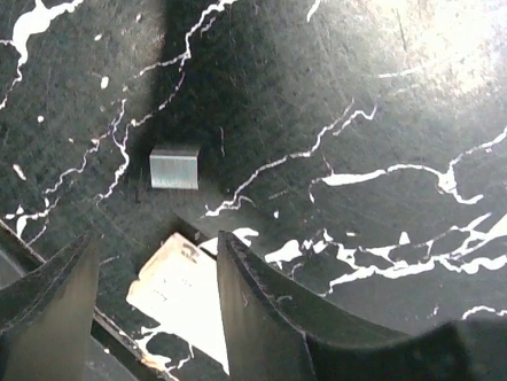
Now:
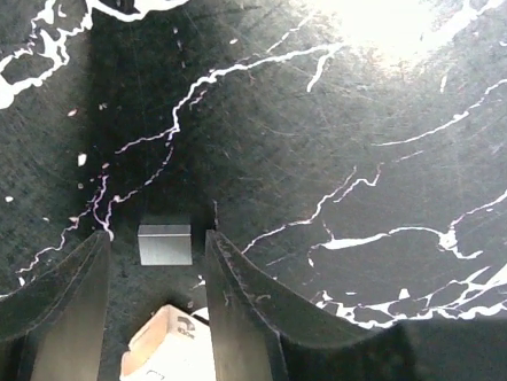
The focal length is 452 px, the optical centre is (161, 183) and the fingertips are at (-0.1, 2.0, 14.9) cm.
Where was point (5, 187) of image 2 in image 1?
[38, 107]
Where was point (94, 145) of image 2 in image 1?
[116, 68]
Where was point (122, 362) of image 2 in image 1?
[130, 287]
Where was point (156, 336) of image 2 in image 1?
[163, 263]
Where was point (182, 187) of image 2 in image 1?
[192, 113]
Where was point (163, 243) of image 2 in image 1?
[172, 166]
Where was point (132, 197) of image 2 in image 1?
[147, 122]
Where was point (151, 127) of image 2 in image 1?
[166, 53]
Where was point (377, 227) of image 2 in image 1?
[376, 164]
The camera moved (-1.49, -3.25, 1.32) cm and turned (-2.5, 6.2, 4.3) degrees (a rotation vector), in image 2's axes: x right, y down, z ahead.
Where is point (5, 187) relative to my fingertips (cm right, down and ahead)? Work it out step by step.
Same point in image 1: (38, 107)
Lens distortion: small
Without the rotation = (38, 107) rotated by (2.5, -6.2, -4.3) degrees = (-24, 95)
Disparity in y = 95 - 187 = -92 px
Pixels from centre = 95 - 183 = -88 px
Depth = (focal length * move down - pixels from centre * move ahead) / disparity = (452 * (-3.25) - (-88) * 1.32) / (-92) = (-1469 - (-116.16)) / (-92) = -1352.84 / (-92) = 14.7 cm
Right of the camera = (x - centre x) * depth / focal length = (5 - 161) * 14.7 / 452 = -5.1 cm
Down from the camera = (y - centre y) * depth / focal length = (187 - 183) * 14.7 / 452 = 0.1 cm
From the fingertips = (right, down, depth) - fingertips = (-5.1, 0.1, 14.7) - (-0.1, 2.0, 14.9) = (-5.0, -1.9, -0.2) cm
Between the fingers? maybe
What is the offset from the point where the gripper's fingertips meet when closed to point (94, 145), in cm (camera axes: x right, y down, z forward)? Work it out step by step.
Same point in image 1: (116, 68)
Lens distortion: small
Without the rotation = (116, 68) rotated by (2.5, -6.2, -4.3) degrees = (55, 50)
Disparity in y = 50 - 145 = -95 px
Pixels from centre = 50 - 183 = -133 px
Depth = (focal length * move down - pixels from centre * move ahead) / disparity = (452 * (-3.25) - (-133) * 1.32) / (-95) = (-1469 - (-175.56)) / (-95) = -1293.44 / (-95) = 13.6 cm
Right of the camera = (x - centre x) * depth / focal length = (94 - 161) * 13.6 / 452 = -2.0 cm
Down from the camera = (y - centre y) * depth / focal length = (145 - 183) * 13.6 / 452 = -1.1 cm
From the fingertips = (right, down, depth) - fingertips = (-2.0, -1.1, 13.6) - (-0.1, 2.0, 14.9) = (-1.9, -3.1, -1.3) cm
Between the fingers? no
